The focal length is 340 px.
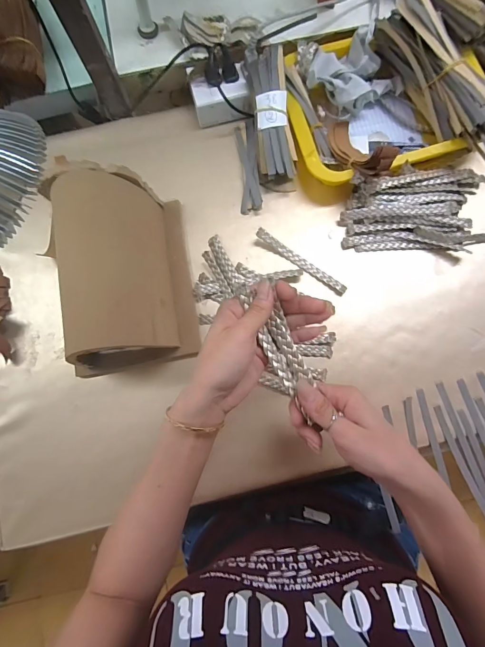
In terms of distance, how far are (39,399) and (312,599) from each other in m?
0.368

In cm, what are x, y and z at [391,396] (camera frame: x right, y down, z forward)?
(17.8, 8.7, 40.2)

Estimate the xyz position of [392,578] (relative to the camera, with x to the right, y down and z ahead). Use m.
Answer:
(0.099, 0.168, 0.222)

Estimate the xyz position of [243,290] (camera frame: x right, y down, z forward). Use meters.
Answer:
(0.001, -0.029, 0.291)

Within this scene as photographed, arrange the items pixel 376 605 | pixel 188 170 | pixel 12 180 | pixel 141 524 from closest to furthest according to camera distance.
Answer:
pixel 12 180, pixel 376 605, pixel 141 524, pixel 188 170

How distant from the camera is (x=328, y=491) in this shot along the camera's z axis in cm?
44.0

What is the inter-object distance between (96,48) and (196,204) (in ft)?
0.662

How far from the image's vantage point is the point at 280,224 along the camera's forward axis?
449 millimetres

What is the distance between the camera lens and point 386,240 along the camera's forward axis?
0.436 m

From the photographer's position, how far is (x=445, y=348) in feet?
1.345

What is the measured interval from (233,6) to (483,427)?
644 mm

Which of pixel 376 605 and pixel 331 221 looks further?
pixel 331 221

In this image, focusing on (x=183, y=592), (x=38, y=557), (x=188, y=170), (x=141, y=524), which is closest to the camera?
(x=183, y=592)

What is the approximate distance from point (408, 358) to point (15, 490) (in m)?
0.499

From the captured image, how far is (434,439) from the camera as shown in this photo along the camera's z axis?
392 mm

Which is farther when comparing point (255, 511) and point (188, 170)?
point (188, 170)

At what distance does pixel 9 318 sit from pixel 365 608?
0.472 meters

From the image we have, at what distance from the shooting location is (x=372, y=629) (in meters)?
0.197

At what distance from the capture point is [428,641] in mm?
189

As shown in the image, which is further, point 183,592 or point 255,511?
point 255,511

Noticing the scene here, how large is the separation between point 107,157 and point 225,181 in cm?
17.0

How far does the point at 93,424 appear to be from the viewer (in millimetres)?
417

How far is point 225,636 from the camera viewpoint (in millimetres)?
201
